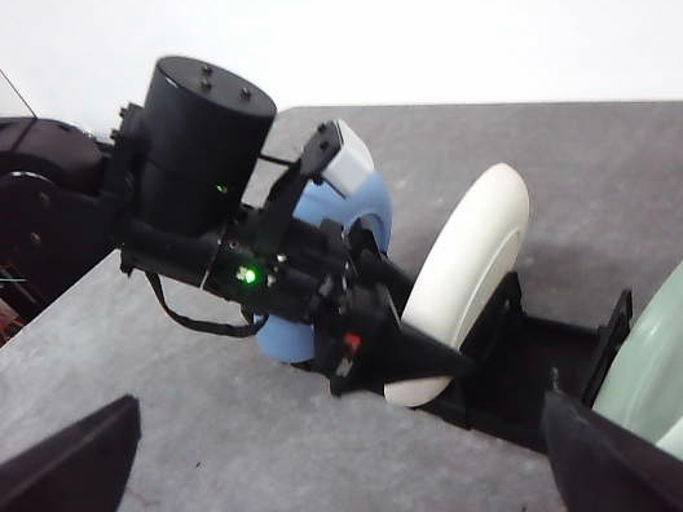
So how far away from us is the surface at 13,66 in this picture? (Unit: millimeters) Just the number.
1757
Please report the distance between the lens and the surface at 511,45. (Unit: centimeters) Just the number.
77.2
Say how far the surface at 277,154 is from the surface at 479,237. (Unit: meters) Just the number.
0.681
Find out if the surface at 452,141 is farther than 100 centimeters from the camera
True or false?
False
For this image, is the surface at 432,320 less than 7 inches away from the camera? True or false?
False
